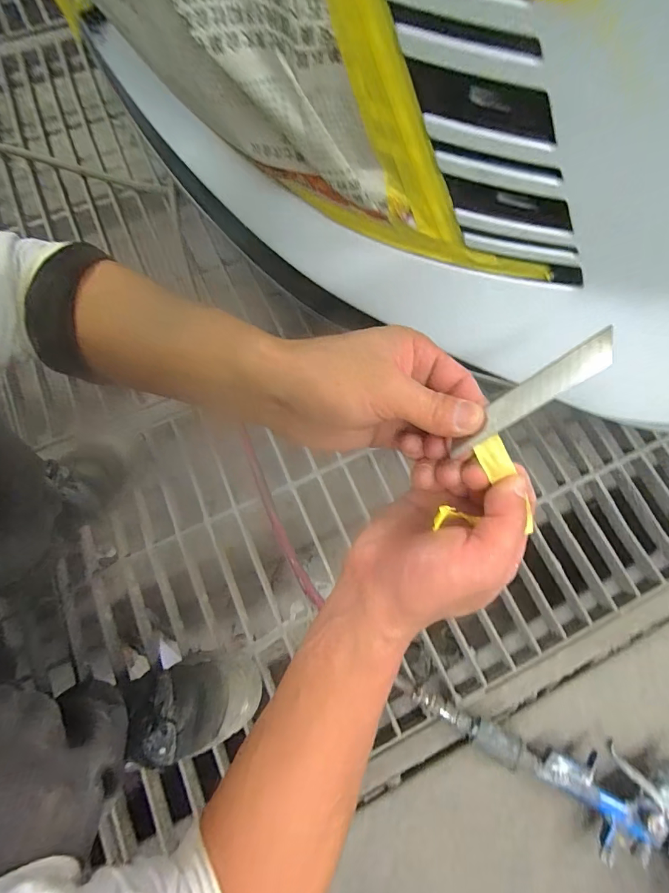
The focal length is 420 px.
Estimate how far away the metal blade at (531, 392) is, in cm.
21.1
